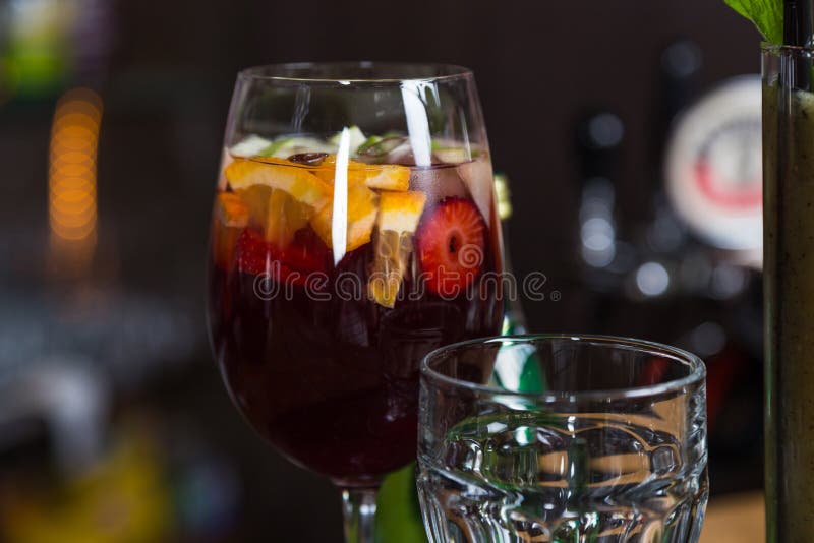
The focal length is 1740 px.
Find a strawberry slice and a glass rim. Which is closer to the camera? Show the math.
Strawberry slice: pixel (451, 246), depth: about 55.7 cm
Glass rim: pixel (572, 395), depth: about 46.8 cm
Comparison: 46.8 < 55.7
Answer: glass rim
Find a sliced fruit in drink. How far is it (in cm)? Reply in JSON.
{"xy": [394, 243], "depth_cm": 54.6}
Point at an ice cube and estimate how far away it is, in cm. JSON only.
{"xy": [479, 184], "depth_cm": 57.1}
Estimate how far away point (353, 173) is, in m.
0.546
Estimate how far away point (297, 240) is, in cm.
55.5
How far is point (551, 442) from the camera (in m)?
0.486
